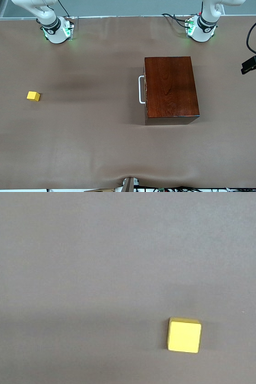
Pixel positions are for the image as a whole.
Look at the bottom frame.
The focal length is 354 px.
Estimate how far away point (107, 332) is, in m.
0.628
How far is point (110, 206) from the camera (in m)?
0.590
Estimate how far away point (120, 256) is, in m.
0.604
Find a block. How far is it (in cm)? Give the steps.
Position in the image: (184, 336)
Opposite edges: (167, 333), (202, 337)
Size in pixels = sqrt((202 - 167)**2 + (337 - 333)**2) = 35 px
Physical size ~ 5.7 cm
Distance from the camera = focal length * physical size / size in pixels = 354 * 5.7 / 35 = 57.7 cm
